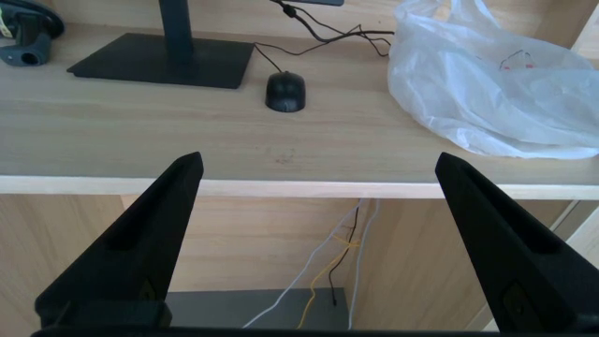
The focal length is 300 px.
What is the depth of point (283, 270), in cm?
109.8
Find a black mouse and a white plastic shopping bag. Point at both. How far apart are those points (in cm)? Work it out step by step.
Black mouse: at (285, 88), depth ≈ 38.4 cm
White plastic shopping bag: at (493, 87), depth ≈ 31.3 cm
Difference across the image ≈ 22.0 cm
Depth difference = 38.4 - 31.3 = 7.1 cm
Straight-line distance = sqrt(difference across the image^2 + depth difference^2) = sqrt(22.0^2 + 7.1^2) = 23.1 cm
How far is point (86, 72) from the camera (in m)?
0.410
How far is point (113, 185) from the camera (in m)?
0.246
